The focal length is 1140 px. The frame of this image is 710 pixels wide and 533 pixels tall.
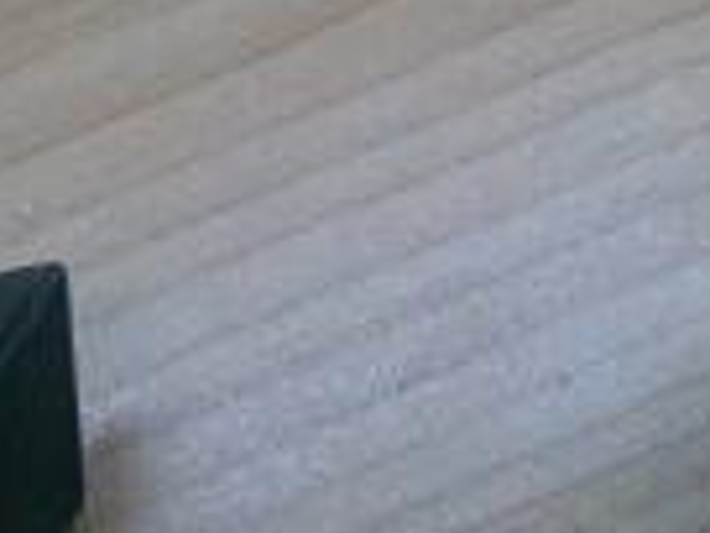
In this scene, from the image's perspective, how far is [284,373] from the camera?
0.112m

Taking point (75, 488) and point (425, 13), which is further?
point (425, 13)

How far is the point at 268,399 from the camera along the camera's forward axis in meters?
0.111

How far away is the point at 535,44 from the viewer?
0.133 meters

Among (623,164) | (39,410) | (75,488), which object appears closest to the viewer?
(39,410)

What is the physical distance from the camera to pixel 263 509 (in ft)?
0.346

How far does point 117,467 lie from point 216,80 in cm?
4.7

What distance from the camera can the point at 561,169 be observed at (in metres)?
0.125

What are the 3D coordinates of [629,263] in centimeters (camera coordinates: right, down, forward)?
(2.9, 0.0, 11.9)

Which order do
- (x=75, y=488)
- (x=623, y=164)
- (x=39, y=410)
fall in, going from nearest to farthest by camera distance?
(x=39, y=410), (x=75, y=488), (x=623, y=164)

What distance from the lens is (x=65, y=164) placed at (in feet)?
0.406

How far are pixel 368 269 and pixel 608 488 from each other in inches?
1.28

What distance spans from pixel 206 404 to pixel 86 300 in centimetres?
1.7

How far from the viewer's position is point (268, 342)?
114mm

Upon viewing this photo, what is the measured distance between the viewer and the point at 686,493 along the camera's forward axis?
0.107m

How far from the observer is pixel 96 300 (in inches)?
4.56

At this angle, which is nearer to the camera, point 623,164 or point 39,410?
point 39,410

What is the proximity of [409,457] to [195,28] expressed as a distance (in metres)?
0.058

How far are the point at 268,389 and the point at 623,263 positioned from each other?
39mm

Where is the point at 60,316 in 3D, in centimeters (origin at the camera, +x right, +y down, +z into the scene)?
(-2.3, 0.4, 8.7)

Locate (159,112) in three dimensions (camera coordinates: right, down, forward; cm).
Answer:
(-2.2, -1.7, 12.8)

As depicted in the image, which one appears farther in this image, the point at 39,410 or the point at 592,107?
the point at 592,107

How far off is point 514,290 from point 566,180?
15mm
